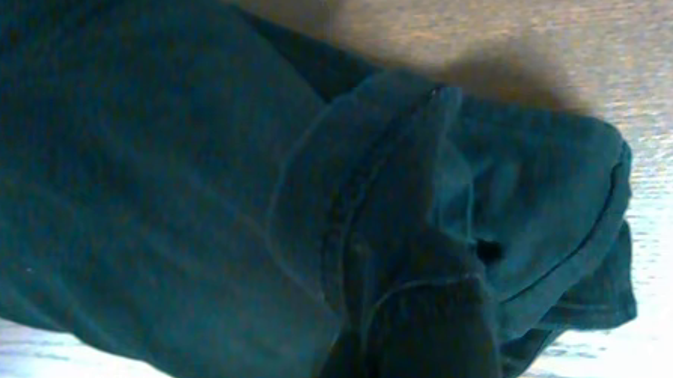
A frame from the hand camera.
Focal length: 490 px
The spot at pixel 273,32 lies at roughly 183 millimetres from the camera.
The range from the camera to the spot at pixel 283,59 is 176 millimetres.
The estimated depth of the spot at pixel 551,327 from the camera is 169 millimetres.
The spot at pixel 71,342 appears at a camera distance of 249 millimetres.
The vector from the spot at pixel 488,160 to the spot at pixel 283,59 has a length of 81 millimetres.
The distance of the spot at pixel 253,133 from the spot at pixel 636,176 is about 134 millimetres.
